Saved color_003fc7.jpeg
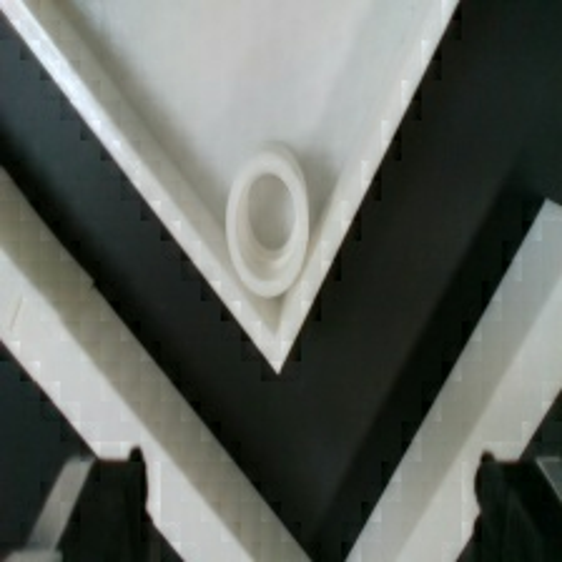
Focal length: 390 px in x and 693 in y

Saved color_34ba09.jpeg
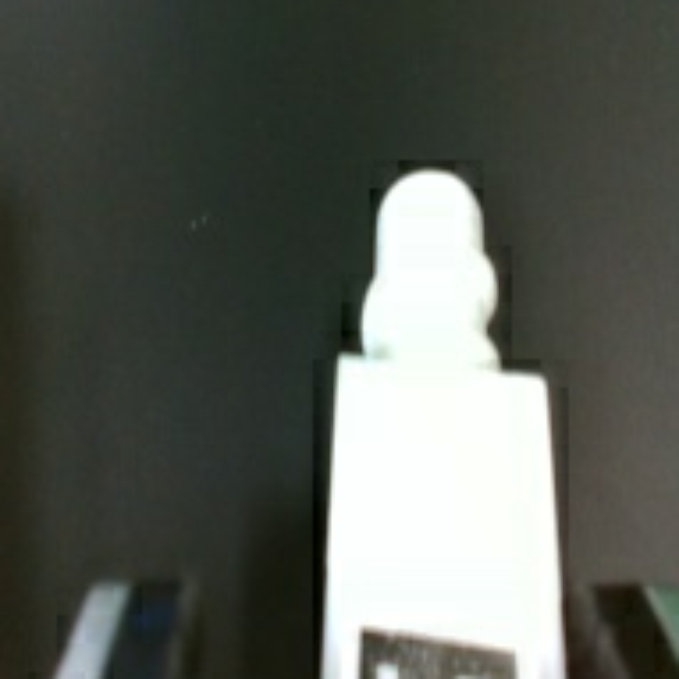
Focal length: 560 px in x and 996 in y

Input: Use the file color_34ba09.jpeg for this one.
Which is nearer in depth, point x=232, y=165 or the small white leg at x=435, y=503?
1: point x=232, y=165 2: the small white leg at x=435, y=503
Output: 2
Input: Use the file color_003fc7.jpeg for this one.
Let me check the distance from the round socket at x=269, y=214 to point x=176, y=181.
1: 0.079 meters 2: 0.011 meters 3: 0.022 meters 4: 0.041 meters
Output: 4
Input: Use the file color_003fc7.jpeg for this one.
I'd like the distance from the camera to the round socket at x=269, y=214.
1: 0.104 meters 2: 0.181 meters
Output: 2
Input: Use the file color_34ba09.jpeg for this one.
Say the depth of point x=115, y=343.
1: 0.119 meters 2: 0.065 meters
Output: 1
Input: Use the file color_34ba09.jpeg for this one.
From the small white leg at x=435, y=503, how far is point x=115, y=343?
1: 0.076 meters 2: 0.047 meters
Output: 1
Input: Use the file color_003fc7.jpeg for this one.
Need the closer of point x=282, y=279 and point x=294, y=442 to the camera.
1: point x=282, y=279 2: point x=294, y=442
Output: 1
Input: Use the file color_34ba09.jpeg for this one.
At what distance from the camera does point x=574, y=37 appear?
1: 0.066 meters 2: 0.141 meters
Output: 2
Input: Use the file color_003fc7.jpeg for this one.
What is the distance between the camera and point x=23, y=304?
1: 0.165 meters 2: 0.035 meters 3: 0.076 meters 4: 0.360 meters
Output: 1
